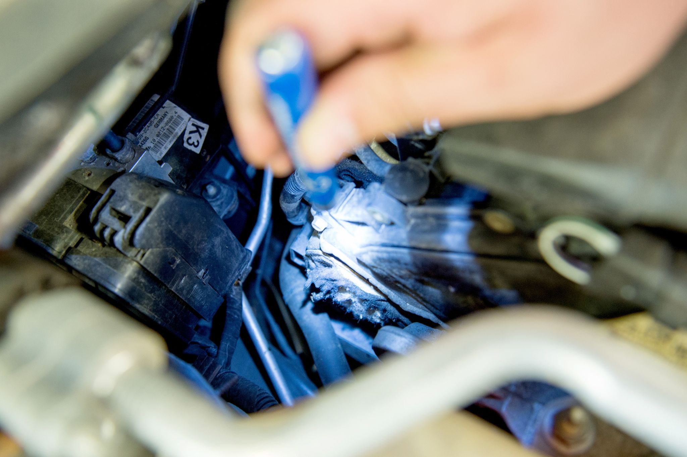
1. Can you see whether the white barcode label at (163, 130) or the blue plastic part is farther from the camera? Format: JSON
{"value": "white barcode label"}
2. In this image, is the blue plastic part narrower than 0.009 m? Format: JSON
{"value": false}
3. What is the maximum extent of the blue plastic part? I need it in metres. A rough figure will do. Format: JSON
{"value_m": 0.07}
